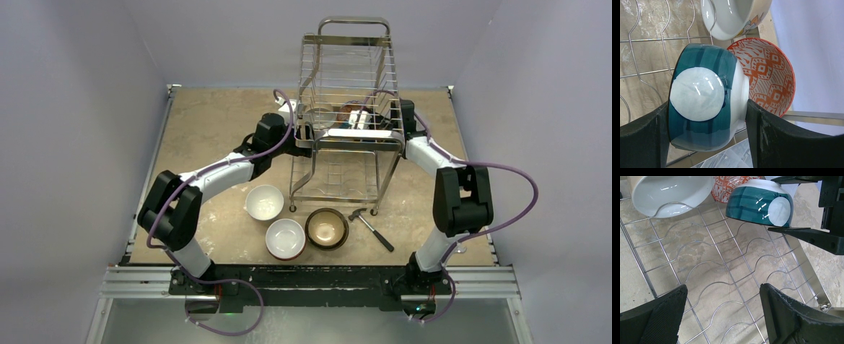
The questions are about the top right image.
Input: With the gripper opened to 10 cm, will the teal bowl near (703,101) fit between the fingers? (yes/no)
Output: Yes
Input: From this vantage point, how far off is the red-patterned bowl near (769,80)? Answer in cm.
Output: 23.4 cm
